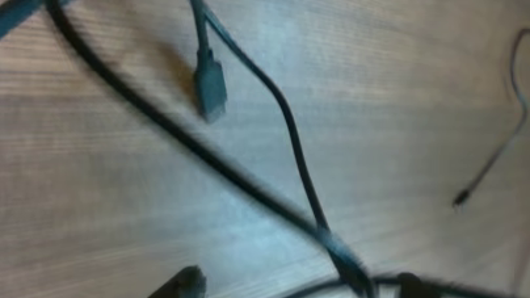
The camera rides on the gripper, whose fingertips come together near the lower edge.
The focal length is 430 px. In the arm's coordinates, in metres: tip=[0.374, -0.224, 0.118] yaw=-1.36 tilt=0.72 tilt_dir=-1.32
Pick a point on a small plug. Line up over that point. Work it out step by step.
Small plug: pixel (209, 80)
Going straight down, the gripper lands at: (105, 121)
Error right in the picture ≈ 0.051 m
Error up in the picture ≈ 0.009 m
Picture right, in the arm's axes = (cos(yaw), sin(yaw)) = (cos(-1.36), sin(-1.36)) = (0.209, -0.978)
Picture up, in the arm's axes = (-sin(yaw), cos(yaw)) = (0.978, 0.209)
Move = error right · picture right + error up · picture up = 0.051 · (0.209, -0.978) + 0.009 · (0.978, 0.209) = (0.019, -0.048) m
New position = tip + move = (0.374, -0.224) + (0.019, -0.048) = (0.393, -0.272) m
Length of the move = √(0.019² + (-0.048)²) = 0.052 m
Lined up already (within 0.02 m)? 0.052 ≥ 0.02, so no
